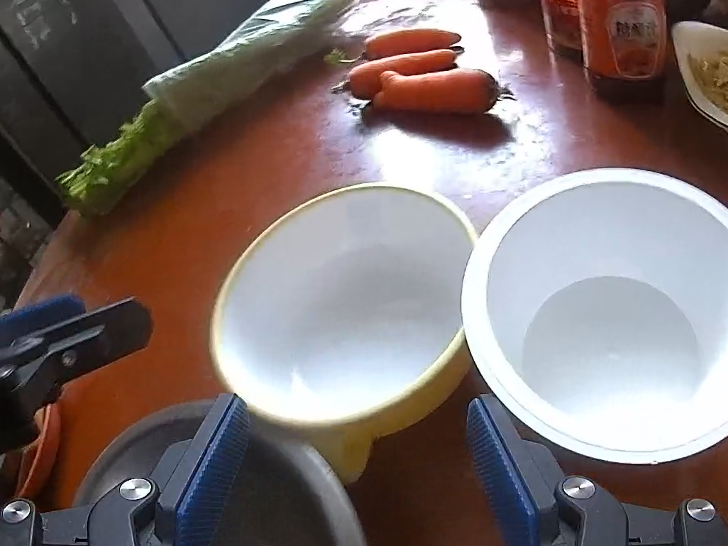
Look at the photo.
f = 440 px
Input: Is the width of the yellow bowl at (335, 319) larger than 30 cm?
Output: nope
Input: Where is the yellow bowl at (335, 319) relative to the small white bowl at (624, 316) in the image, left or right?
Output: left
